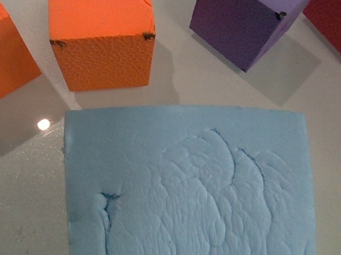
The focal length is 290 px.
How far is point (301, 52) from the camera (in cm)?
23.3
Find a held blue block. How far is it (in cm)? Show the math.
Pixel: (186, 217)
Endpoints: (67, 215), (314, 215)
Apparent span = 314 - 67 = 247 px
True span ≈ 5.5 cm
Depth = focal length * true span / apparent span = 290 * 5.5 / 247 = 6.5 cm
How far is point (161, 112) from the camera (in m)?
0.066
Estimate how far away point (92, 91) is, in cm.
21.5
